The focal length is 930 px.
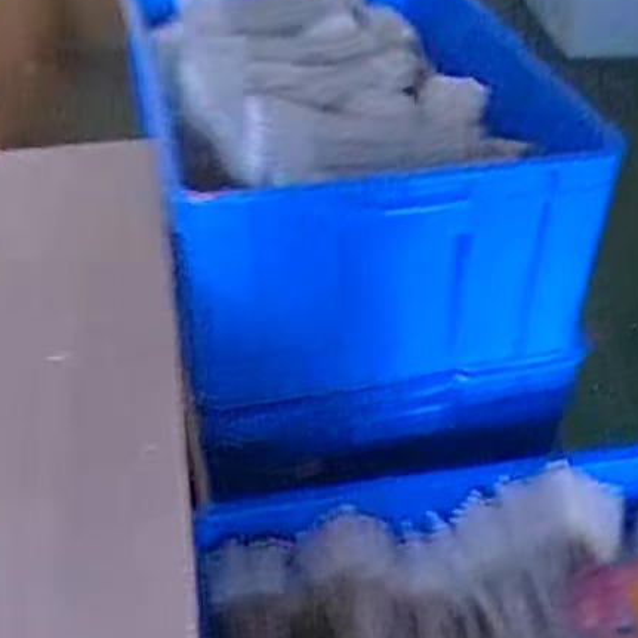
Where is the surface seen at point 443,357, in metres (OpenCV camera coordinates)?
(0.120, 0.037, 0.897)

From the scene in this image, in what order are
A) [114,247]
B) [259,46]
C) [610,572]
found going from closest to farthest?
[610,572] → [259,46] → [114,247]

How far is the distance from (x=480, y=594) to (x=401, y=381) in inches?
8.63

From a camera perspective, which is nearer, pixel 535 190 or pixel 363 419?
pixel 535 190

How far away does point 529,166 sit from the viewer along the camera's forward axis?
77.5cm

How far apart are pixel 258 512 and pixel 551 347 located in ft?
1.096

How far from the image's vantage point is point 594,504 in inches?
31.42

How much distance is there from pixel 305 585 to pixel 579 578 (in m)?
0.229

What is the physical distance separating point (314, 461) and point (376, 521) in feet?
0.406

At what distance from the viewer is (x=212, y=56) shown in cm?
95.1

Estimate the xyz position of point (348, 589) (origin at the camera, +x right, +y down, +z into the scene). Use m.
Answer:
(0.025, 0.230, 0.785)

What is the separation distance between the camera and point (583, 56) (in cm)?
198.4

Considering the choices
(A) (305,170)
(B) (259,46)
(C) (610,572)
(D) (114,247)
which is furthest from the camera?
(D) (114,247)

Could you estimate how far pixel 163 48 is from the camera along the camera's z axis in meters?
0.984

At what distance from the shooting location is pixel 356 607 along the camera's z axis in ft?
2.531

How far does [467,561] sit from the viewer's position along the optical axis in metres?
0.797

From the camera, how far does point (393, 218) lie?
2.468ft

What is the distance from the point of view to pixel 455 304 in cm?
85.6

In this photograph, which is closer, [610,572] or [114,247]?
[610,572]

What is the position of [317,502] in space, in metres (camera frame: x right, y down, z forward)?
(-0.001, 0.165, 0.834)

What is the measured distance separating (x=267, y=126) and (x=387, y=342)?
0.751 feet

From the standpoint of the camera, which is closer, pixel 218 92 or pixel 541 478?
pixel 541 478

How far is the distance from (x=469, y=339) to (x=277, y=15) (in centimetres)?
41.2
